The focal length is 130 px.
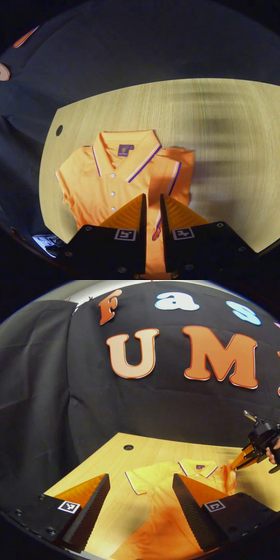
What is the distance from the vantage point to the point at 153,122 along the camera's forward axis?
0.273 metres

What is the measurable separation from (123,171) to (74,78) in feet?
1.079

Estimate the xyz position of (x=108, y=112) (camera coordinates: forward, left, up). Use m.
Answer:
(0.348, 0.093, 0.091)

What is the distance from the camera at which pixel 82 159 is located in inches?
12.17

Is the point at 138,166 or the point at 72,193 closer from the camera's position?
the point at 138,166

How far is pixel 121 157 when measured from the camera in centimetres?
26.8

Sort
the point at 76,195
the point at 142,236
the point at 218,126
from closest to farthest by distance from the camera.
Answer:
the point at 142,236 → the point at 218,126 → the point at 76,195

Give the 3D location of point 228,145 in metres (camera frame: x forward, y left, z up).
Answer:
(0.189, -0.163, -0.011)

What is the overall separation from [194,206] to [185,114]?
209 mm

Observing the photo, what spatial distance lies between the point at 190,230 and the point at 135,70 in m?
0.338

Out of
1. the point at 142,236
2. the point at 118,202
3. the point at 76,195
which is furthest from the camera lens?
the point at 76,195

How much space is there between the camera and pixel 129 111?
12.42 inches

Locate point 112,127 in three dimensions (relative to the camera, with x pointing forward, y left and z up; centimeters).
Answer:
(32.0, 7.2, 3.8)

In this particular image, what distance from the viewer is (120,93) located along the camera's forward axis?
357mm

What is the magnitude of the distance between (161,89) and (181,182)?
0.257m

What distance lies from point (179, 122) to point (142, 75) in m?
0.168

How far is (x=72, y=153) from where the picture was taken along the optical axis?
0.342 metres

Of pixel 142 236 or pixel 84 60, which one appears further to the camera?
pixel 84 60

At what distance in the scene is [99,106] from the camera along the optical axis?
1.243 ft

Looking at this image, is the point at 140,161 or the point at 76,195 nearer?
the point at 140,161

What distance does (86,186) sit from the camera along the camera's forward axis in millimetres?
271

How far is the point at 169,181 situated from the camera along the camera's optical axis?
137mm

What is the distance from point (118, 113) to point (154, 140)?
14.6 centimetres
